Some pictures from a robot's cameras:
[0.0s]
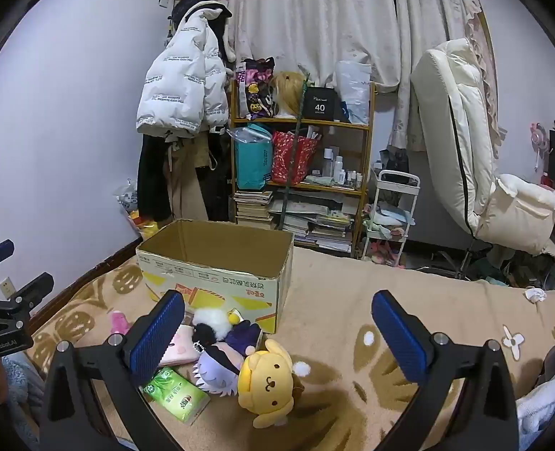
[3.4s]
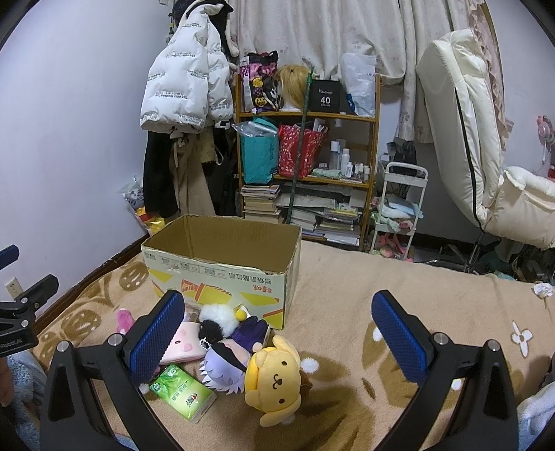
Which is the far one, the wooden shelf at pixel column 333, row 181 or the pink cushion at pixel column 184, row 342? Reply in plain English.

Looks like the wooden shelf.

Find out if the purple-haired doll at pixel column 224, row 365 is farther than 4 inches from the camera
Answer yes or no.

yes

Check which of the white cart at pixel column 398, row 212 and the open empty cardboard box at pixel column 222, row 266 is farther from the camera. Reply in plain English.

I think the white cart.

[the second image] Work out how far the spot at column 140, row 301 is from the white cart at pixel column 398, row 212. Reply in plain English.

roughly 38.5 inches

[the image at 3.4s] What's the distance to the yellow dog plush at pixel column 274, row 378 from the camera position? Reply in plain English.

7.9 inches or so.

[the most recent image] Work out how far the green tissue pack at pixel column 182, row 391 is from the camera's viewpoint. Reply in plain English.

Around 7.6 inches.

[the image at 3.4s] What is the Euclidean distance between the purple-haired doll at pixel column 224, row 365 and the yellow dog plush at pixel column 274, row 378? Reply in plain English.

Best guess: 2.5 inches.

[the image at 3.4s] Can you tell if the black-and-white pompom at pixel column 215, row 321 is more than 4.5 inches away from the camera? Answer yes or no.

yes

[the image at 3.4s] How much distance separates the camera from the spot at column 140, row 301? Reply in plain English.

It's about 13.8 inches away.

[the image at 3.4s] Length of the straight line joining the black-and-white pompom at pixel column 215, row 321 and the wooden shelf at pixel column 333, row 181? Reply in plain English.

It's about 35.8 inches.

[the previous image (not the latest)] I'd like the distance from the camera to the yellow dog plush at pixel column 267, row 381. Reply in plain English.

Maybe 8.0 inches.

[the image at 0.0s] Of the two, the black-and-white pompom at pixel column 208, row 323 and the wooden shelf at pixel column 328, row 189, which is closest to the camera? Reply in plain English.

I'd say the black-and-white pompom.

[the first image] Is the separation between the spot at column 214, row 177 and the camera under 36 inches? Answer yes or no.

no

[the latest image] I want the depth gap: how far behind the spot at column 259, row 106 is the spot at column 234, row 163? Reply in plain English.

Close to 9.8 inches.

